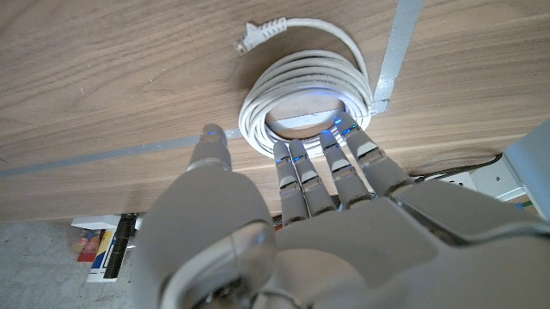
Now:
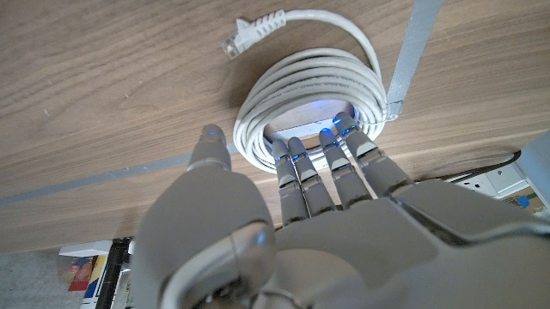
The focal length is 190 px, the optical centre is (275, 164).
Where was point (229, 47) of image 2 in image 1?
[240, 46]
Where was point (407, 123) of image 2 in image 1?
[393, 120]
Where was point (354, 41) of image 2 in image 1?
[344, 46]
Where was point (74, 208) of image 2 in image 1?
[91, 180]
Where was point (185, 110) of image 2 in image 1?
[198, 96]
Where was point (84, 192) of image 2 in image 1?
[102, 165]
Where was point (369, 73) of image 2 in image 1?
[355, 73]
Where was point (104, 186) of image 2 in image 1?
[121, 161]
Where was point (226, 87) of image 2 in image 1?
[235, 78]
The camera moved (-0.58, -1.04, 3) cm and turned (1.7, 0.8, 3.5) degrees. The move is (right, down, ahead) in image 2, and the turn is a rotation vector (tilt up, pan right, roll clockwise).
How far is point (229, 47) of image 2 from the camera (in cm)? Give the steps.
Same point in image 1: (240, 46)
Lens distortion: small, but non-square pixels can throw off triangulation
Estimated depth ≈ 12.1 cm
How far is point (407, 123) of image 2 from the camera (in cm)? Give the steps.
Same point in image 1: (393, 120)
Lens distortion: small
With the camera's turn undone = (393, 120) rotated by (-1.7, -0.8, -3.5) degrees = (386, 119)
Shift in x = 386 − 407 = -21 px
Pixels from centre = 386 − 275 = 111 px
Depth = (focal length × move right − pixels from centre × move ahead) ÷ shift = (190 × (-0.58) − 111 × 3) ÷ (-21) = (-110.2 − 333) ÷ (-21) = -443.2 ÷ (-21) = 21.1 cm
